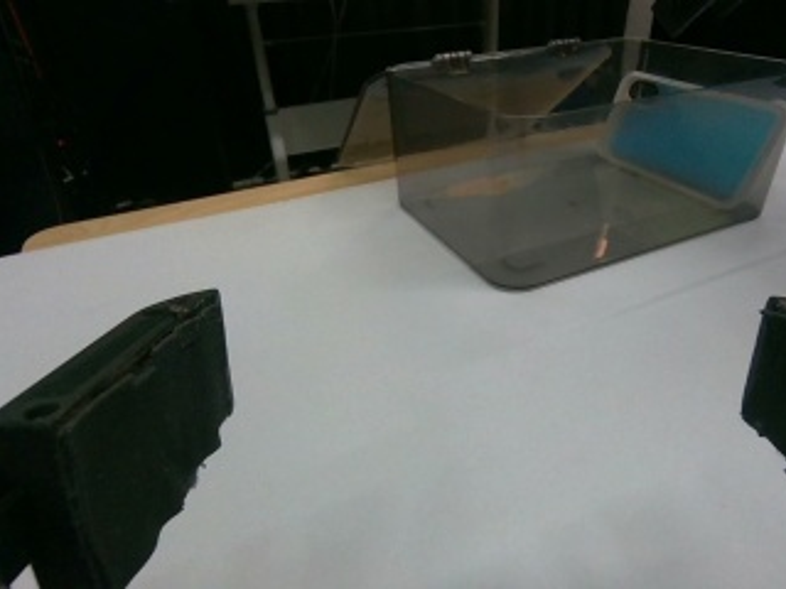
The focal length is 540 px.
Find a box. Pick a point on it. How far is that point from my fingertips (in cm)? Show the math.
Where the fingertips would meet: at (482, 330), depth ~ 11.4 cm
Box: at (588, 153), depth ~ 27.3 cm
Ahead = object depth - fingertip depth = 27.3 - 11.4 = 15.9 cm
Right of the fingertips ~ 6.8 cm
Down from the fingertips ~ -8.0 cm
Distance = sqrt(ahead**2 + right**2 + down**2) = sqrt(15.9**2 + 6.8**2 + (-8.0)**2) = 19.1 cm
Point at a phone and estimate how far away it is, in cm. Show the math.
Location: (691, 133)
Edge pixels: (674, 186), (707, 89)
Apparent size = sqrt((707 - 674)**2 + (186 - 89)**2) = 102 px
Physical size ~ 5.5 cm
Depth = focal length * physical size / apparent size = 540 * 5.5 / 102 = 29.1 cm
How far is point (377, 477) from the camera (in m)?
0.200
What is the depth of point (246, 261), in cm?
34.6
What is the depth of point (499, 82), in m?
0.418
